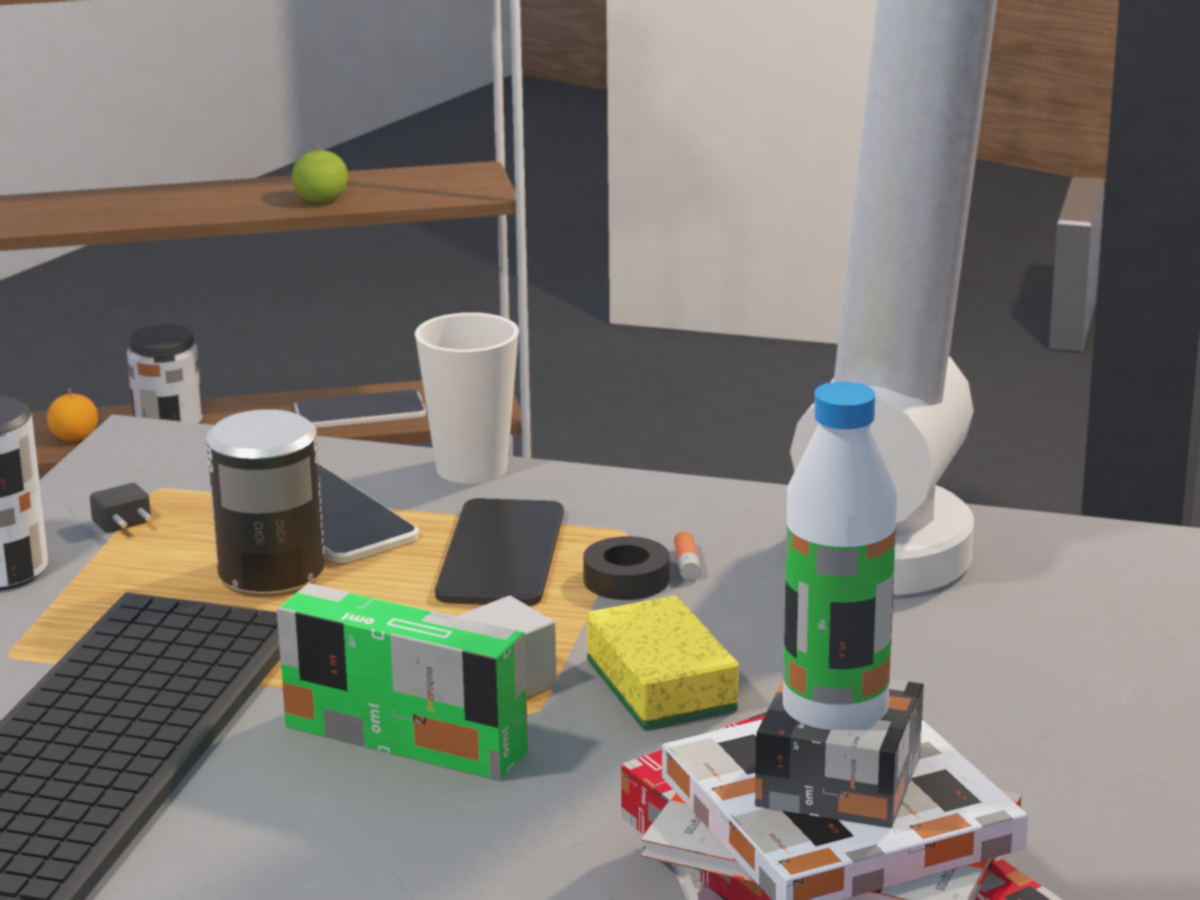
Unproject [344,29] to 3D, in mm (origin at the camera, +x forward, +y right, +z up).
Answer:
(5237, -523, 860)

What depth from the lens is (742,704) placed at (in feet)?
5.28

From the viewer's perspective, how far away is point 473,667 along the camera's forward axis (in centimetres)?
150.6

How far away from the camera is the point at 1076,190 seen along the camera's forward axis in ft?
14.04

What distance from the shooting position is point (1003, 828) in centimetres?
132.4

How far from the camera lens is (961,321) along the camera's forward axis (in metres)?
4.36

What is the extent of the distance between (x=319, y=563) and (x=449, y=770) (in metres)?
0.27

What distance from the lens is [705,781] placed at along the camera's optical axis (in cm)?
136.0

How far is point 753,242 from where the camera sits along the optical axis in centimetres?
423.3

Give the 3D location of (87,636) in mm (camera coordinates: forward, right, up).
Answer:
(1672, -335, -122)

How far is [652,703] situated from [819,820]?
26.6 cm

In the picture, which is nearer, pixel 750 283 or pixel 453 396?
pixel 453 396

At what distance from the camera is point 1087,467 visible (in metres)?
2.84

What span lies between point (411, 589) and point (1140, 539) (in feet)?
1.70

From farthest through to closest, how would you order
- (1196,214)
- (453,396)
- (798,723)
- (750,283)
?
(750,283) → (1196,214) → (453,396) → (798,723)

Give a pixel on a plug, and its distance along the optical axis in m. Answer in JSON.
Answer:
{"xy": [120, 507], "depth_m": 1.838}

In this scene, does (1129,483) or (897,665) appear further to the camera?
(1129,483)

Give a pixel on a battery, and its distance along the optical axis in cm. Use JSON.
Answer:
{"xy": [687, 556], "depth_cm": 176.7}

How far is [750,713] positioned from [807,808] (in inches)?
10.82
